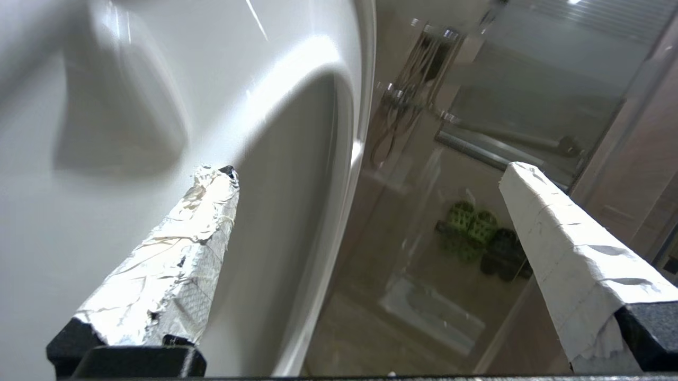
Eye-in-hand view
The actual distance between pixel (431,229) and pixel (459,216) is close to 0.13 m.
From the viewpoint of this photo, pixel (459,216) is 1.49 m away.
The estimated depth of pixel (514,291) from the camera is 1.45 m.
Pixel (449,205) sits 1.50 m from the camera.
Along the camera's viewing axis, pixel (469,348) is 1.50 m out.
